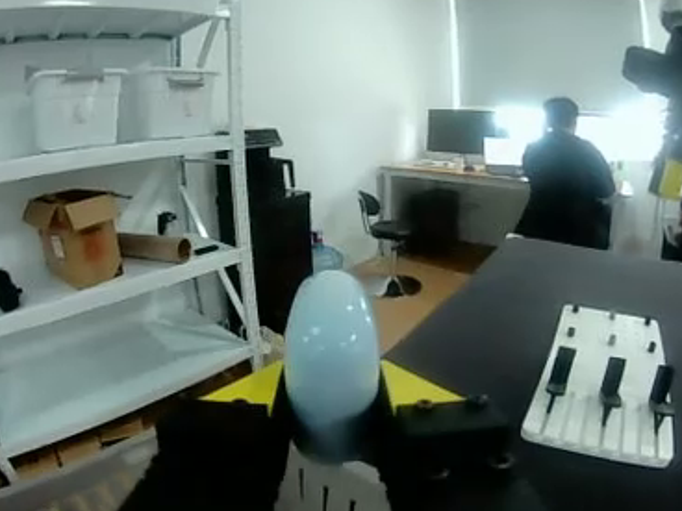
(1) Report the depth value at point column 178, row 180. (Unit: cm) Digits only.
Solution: 161
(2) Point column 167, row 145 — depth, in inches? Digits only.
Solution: 42
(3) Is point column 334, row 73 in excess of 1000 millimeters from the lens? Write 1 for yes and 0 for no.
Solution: 1
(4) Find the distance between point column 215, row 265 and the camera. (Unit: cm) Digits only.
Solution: 132
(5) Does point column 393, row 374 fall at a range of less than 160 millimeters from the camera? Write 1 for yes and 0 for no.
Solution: 1
